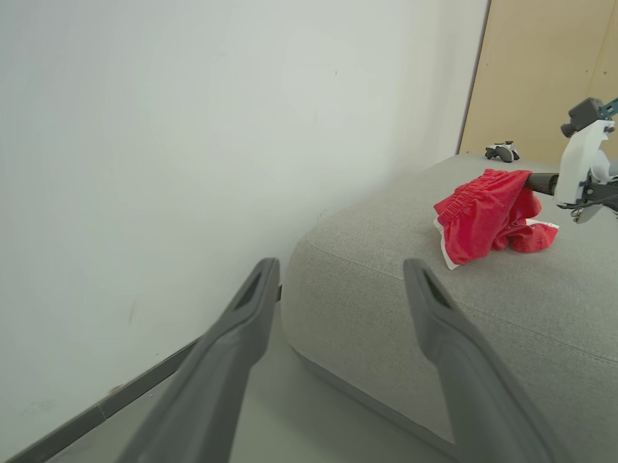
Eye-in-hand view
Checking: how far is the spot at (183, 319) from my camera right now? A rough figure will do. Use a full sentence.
The estimated depth of the spot at (183, 319) from the camera is 74 cm.
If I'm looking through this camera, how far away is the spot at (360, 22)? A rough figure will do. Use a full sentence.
Looking through the camera, the spot at (360, 22) is about 86 cm away.
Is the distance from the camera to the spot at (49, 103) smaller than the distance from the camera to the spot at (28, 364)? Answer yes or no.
yes
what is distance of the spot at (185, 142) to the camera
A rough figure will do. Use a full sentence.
Along the camera's viewing axis, the spot at (185, 142) is 61 cm out.
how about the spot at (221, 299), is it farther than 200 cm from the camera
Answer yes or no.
no
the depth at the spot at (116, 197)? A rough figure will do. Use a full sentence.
The spot at (116, 197) lies at roughly 56 cm from the camera.
